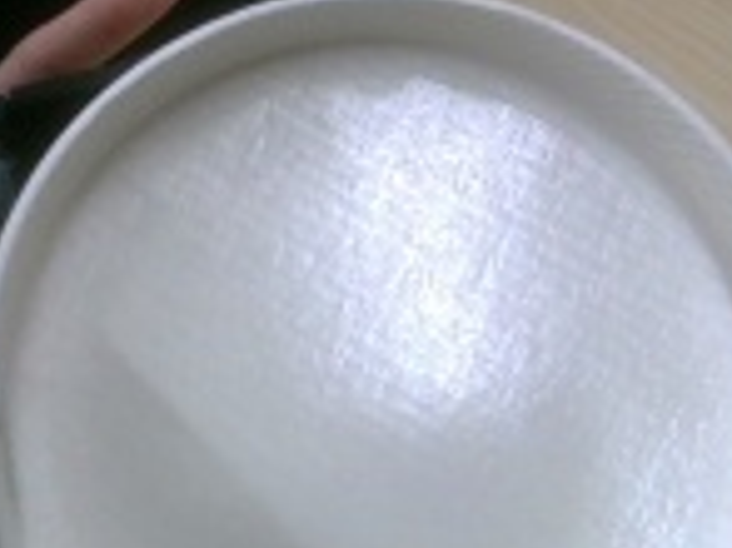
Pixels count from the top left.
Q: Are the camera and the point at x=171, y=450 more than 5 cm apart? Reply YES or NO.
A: YES
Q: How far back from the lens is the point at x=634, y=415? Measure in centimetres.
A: about 8.4 cm
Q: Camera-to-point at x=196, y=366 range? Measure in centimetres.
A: about 8.2 cm
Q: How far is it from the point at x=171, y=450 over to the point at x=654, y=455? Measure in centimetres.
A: about 3.5 cm
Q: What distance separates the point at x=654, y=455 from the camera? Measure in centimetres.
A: about 8.3 cm
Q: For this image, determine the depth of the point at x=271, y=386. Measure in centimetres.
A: about 8.2 cm
